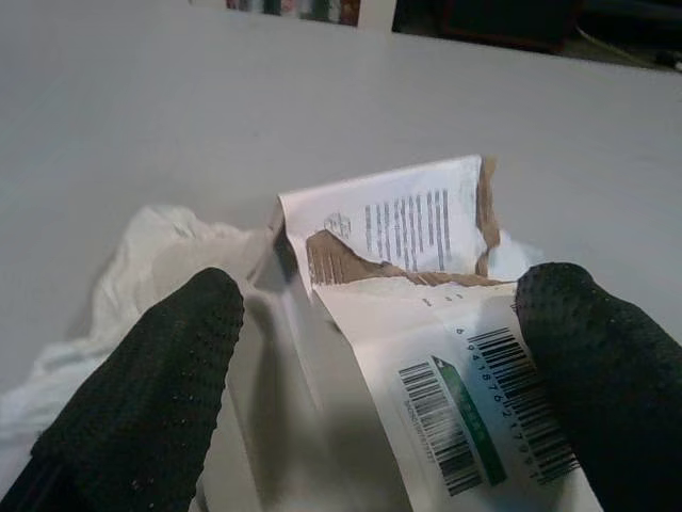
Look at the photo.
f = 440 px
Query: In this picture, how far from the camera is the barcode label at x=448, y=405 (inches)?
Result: 3.4 inches.
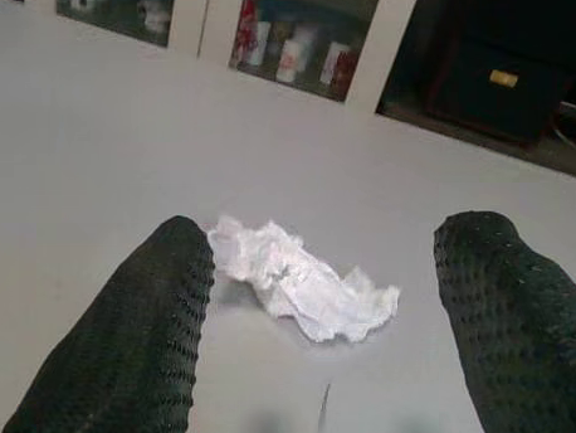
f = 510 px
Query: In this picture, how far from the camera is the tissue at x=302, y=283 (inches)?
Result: 9.8 inches.
